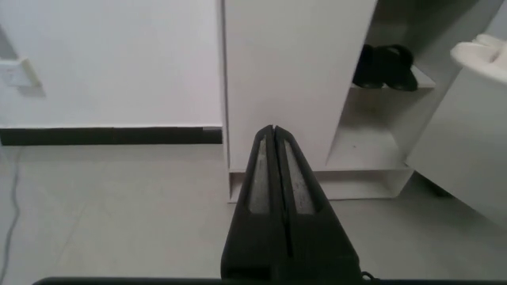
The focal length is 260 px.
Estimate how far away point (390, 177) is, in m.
0.877
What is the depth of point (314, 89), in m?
0.579
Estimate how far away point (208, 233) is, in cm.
78.2
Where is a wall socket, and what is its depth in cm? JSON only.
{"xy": [18, 75], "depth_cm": 79.9}
